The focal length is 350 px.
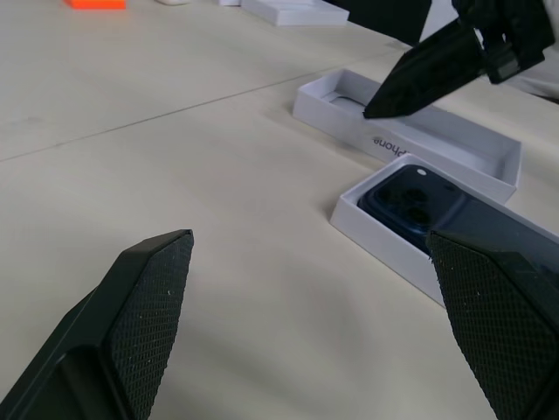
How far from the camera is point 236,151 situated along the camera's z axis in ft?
0.768

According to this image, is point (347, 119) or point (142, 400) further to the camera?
point (347, 119)

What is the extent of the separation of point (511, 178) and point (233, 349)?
239 millimetres

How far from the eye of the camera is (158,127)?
0.236 m

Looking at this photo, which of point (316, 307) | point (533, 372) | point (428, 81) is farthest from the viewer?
point (428, 81)

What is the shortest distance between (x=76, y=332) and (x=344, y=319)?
117 millimetres

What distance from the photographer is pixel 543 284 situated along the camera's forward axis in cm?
6.5

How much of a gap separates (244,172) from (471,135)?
220mm

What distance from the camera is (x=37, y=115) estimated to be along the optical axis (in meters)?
0.219

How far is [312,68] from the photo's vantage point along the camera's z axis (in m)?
0.390

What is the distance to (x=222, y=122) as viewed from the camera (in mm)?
260

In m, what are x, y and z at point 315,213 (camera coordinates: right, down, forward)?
(0.022, 0.000, 0.205)

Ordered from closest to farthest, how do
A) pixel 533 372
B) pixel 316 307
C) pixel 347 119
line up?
pixel 533 372 → pixel 316 307 → pixel 347 119

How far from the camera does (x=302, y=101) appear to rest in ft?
0.935

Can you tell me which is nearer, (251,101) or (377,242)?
(377,242)

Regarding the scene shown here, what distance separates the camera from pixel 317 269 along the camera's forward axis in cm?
17.2

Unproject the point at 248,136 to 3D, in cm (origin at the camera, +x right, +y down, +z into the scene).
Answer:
(-2.3, -5.6, 25.3)

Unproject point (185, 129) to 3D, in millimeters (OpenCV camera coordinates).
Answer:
(-66, -58, 240)

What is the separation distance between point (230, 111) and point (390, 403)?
0.748ft

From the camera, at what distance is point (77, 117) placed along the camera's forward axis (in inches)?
8.86

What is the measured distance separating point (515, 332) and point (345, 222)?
0.427 feet

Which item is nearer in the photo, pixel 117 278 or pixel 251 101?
pixel 117 278

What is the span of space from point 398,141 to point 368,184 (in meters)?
0.072
